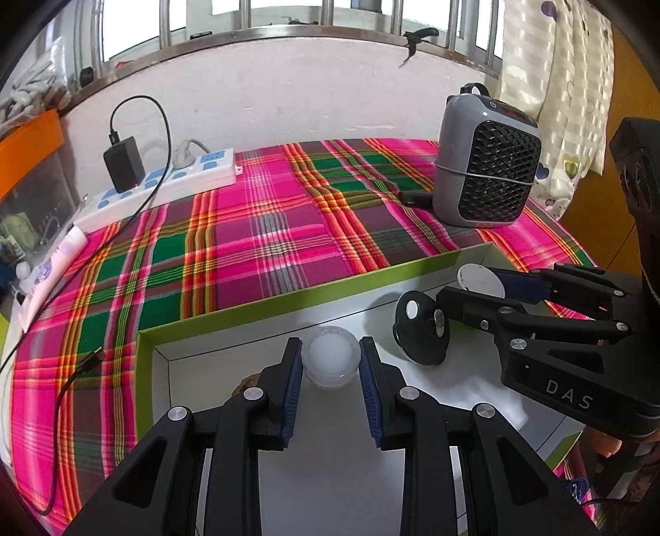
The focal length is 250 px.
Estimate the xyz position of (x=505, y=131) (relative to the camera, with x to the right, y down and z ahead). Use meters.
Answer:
(0.147, -0.124, 0.147)

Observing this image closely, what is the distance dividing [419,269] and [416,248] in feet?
0.204

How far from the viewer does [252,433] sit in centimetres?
6.4

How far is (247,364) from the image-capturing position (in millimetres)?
134

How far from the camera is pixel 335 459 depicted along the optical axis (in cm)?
10.2

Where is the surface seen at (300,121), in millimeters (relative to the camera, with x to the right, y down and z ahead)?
(-53, -285, 390)

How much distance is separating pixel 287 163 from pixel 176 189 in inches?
5.93

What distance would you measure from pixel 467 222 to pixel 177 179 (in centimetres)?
32.0

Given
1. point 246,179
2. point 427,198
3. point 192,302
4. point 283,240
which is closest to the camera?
point 192,302

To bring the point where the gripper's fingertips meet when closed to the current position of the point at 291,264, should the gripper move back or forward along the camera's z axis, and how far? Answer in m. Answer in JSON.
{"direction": "forward", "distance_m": 0.057}

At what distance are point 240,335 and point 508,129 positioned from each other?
0.253 m

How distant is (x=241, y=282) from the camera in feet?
0.574

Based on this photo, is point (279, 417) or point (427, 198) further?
point (427, 198)

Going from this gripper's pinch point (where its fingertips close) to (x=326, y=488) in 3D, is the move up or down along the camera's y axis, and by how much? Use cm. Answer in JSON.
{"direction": "down", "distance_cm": 6.5}

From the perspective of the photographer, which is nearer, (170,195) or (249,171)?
(170,195)

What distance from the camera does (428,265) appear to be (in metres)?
0.150

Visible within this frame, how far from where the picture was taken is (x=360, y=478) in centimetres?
9.6

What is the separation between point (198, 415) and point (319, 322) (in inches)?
3.62

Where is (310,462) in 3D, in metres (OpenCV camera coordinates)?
(-0.009, 0.089, 0.101)

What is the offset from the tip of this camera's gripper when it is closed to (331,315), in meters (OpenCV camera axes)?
(0.001, -0.014, 0.019)

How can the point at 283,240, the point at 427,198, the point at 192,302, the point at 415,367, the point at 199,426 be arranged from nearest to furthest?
1. the point at 199,426
2. the point at 415,367
3. the point at 192,302
4. the point at 283,240
5. the point at 427,198

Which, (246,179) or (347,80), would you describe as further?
(347,80)

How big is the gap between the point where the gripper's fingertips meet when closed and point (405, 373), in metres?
0.047

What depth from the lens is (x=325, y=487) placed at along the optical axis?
0.302 ft

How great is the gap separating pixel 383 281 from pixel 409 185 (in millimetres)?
192

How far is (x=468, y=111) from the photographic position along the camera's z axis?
0.146m

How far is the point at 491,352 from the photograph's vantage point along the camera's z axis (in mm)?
139
